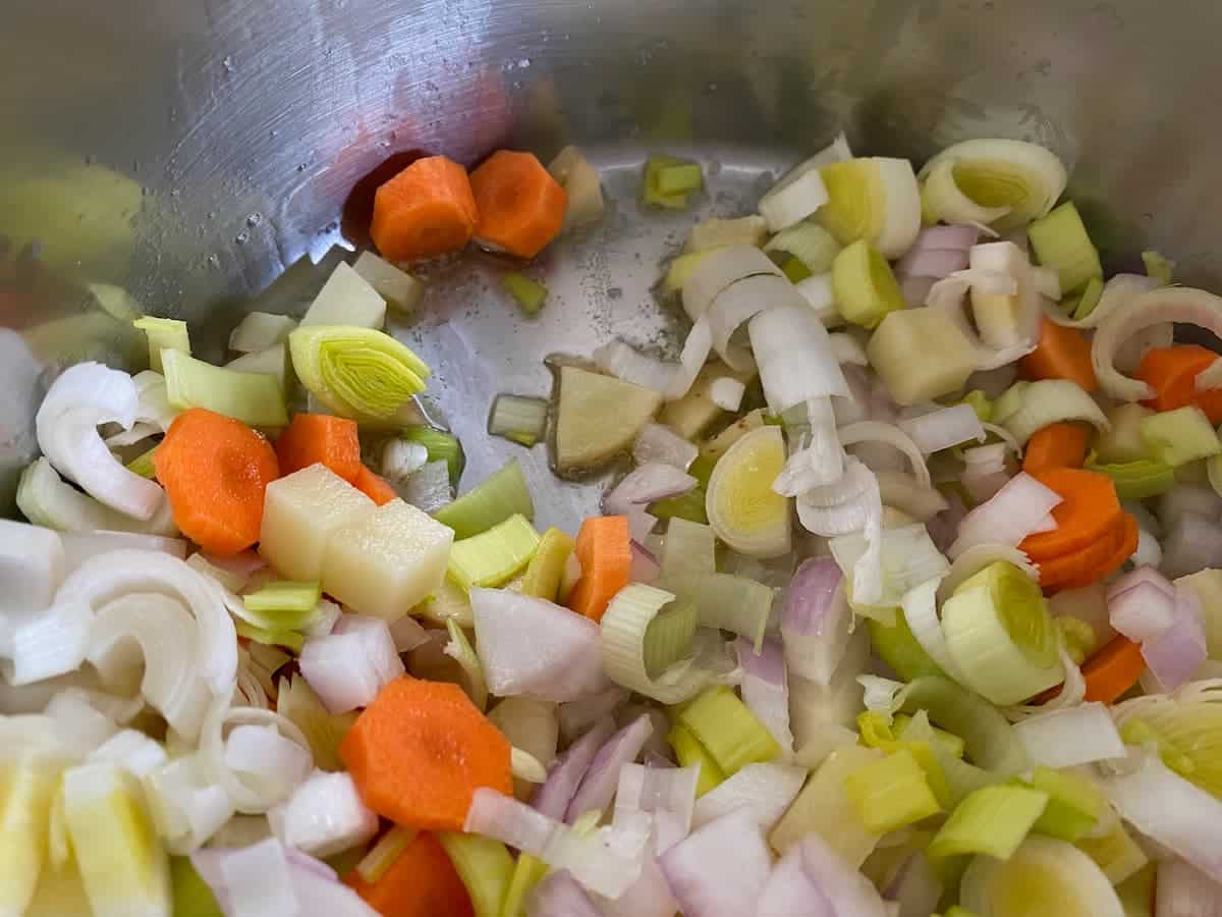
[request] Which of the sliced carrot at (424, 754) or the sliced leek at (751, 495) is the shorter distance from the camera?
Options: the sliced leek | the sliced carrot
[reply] the sliced carrot
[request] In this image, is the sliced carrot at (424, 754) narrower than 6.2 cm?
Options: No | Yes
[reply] Yes
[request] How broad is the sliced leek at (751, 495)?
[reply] 1.3 cm
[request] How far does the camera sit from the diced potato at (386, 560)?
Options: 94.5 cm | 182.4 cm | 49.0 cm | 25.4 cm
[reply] 25.4 cm
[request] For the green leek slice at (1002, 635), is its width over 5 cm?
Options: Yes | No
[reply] No
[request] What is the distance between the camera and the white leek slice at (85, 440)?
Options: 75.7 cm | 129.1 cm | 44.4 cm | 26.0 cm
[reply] 26.0 cm
